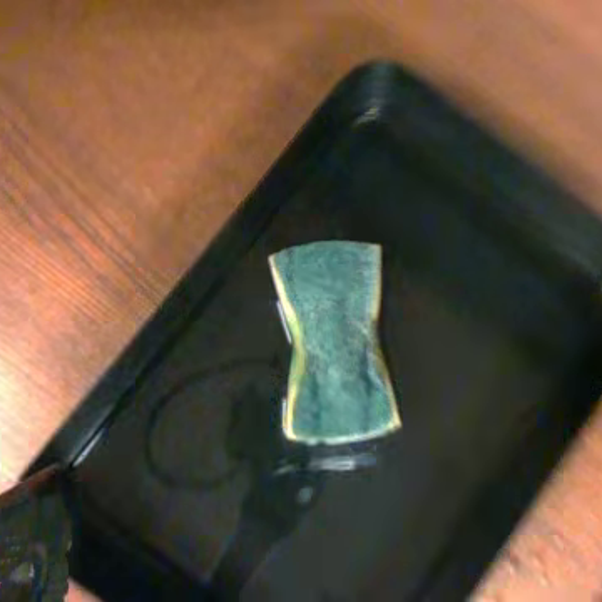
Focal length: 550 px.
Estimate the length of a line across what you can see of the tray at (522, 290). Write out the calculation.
Physical span ≈ 19.4 cm
Opposite edges: (186, 276), (508, 533)
Span in the image = √((508 − 186)² + (533 − 276)²) = 412 px
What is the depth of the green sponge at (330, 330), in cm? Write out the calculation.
Physical span ≈ 9.2 cm
Opposite edges: (320, 243), (343, 441)
Span in the image = √((343 − 320)² + (441 − 243)²) = 199 px
Depth = focal length × physical span / span in the image = 550 × 9.2 / 199 = 25.4 cm
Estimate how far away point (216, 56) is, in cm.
29.6
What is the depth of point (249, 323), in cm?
27.8
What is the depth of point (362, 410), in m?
0.25
